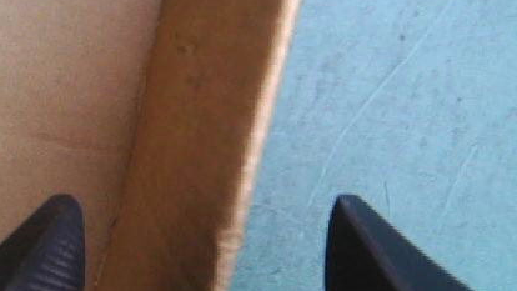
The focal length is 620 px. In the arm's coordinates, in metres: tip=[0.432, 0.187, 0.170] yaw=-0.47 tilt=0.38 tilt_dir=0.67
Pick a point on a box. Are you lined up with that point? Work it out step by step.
Box: at (45, 9)
Going straight down, the gripper lands at: (203, 239)
Offset right in the image ≈ -0.036 m
Offset up in the image ≈ 0.051 m
Image right, in the arm's axes = (cos(yaw), sin(yaw)) = (cos(-0.47), sin(-0.47)) = (0.892, -0.453)
Image up, in the arm's axes = (-sin(yaw), cos(yaw)) = (0.453, 0.892)
Move = offset right × image right + offset up × image up = -0.036 × (0.892, -0.453) + 0.051 × (0.453, 0.892) = (-0.009, 0.062) m
Target = tip + move = (0.432, 0.187) + (-0.009, 0.062) = (0.423, 0.249) m
Distance to move = √((-0.009)² + 0.062²) = 0.063 m
Lined up (within 0.02 m)? 0.063 ≥ 0.02, so no
